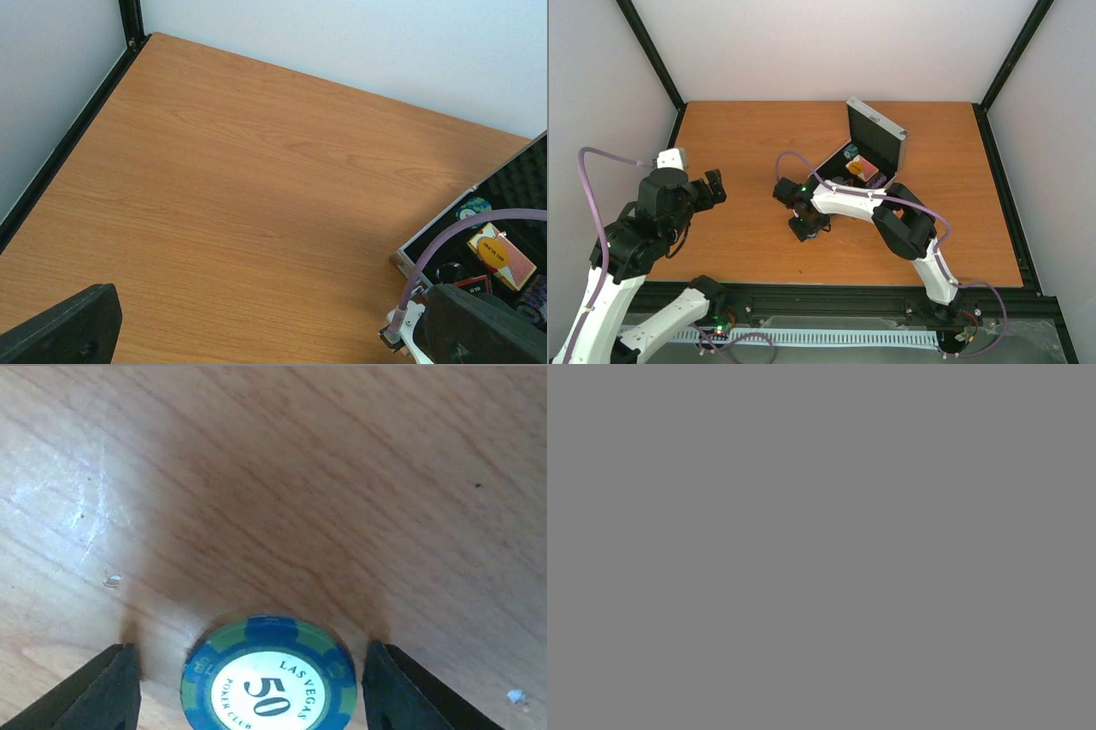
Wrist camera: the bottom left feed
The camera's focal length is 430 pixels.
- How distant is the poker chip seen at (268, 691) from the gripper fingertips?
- 0.7 centimetres.
